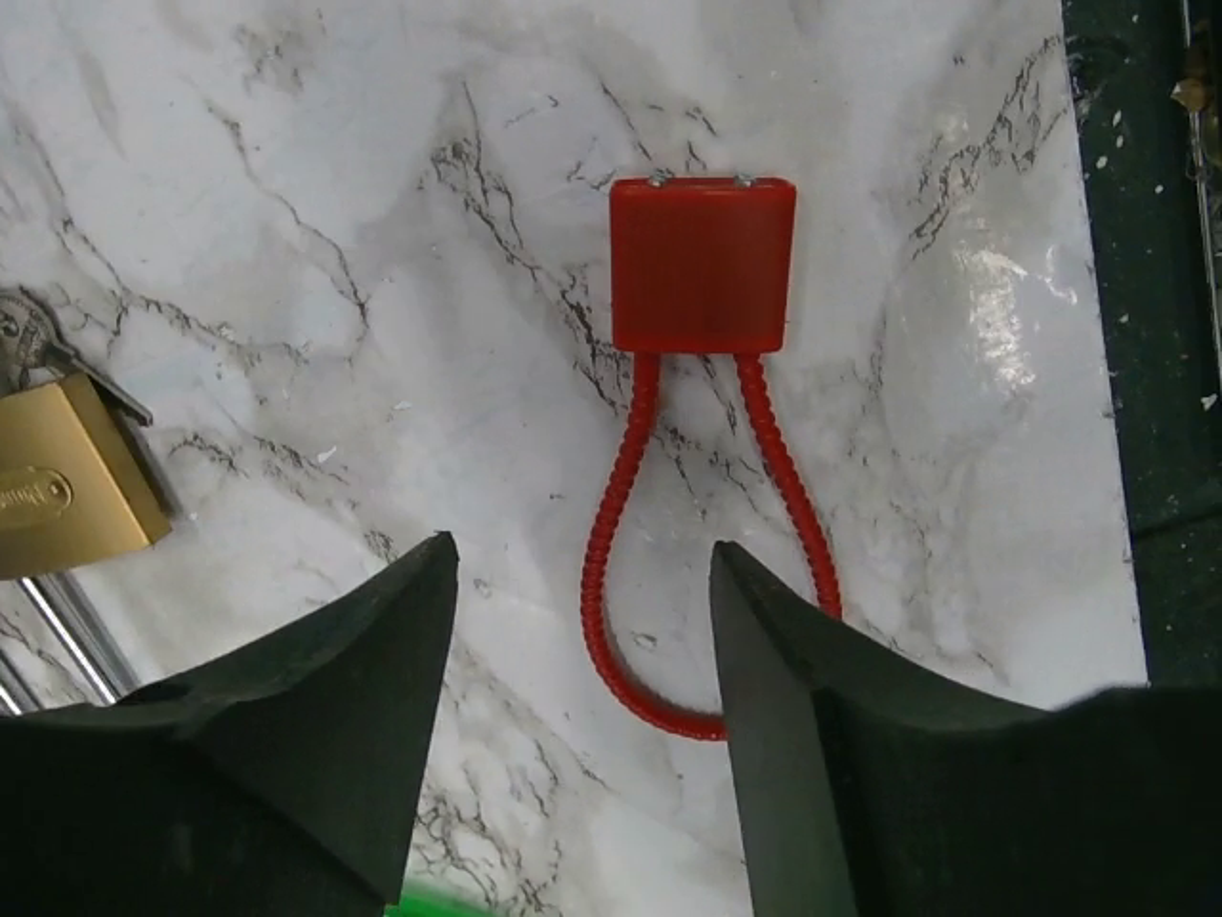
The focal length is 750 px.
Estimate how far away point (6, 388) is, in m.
0.186
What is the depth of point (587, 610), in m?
0.184
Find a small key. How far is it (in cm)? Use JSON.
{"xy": [31, 339], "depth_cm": 18.1}
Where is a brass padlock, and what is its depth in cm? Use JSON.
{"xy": [79, 501], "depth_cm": 18.3}
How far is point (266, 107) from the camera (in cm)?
15.4
